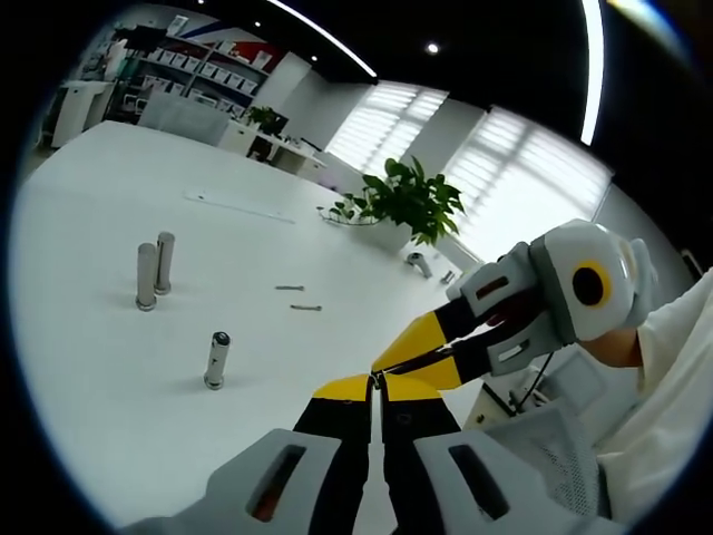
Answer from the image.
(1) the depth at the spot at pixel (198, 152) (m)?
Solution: 0.580 m
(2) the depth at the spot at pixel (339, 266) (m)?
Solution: 0.518 m
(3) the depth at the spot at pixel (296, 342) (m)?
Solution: 0.262 m
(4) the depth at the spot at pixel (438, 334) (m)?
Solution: 0.127 m
